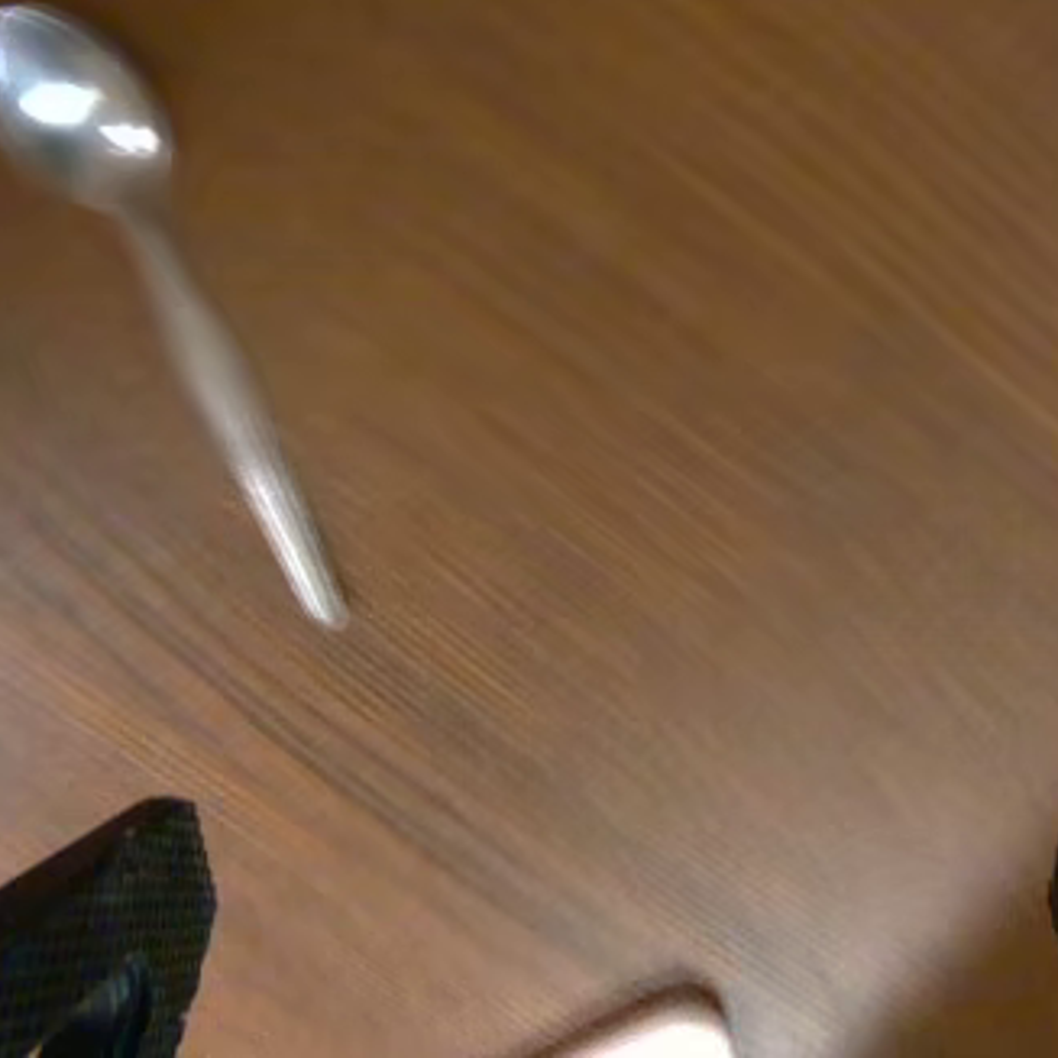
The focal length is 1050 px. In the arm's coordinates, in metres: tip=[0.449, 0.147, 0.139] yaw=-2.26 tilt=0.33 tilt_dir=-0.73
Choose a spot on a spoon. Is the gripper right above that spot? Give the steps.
Spoon: pixel (59, 98)
Where the gripper would land: (627, 545)
Offset right in the picture ≈ -0.122 m
Offset up in the picture ≈ 0.098 m
Picture right, in the arm's axes = (cos(yaw), sin(yaw)) = (cos(-2.26), sin(-2.26)) = (-0.636, -0.772)
Picture up, in the arm's axes = (-sin(yaw), cos(yaw)) = (0.772, -0.636)
Move = offset right × picture right + offset up × picture up = -0.122 × (-0.636, -0.772) + 0.098 × (0.772, -0.636) = (0.153, 0.032) m
Target = tip + move = (0.449, 0.147) + (0.153, 0.032) = (0.602, 0.179) m
Length of the move = √(0.153² + 0.032²) = 0.156 m
Lined up (within 0.02 m)? 0.156 ≥ 0.02, so no
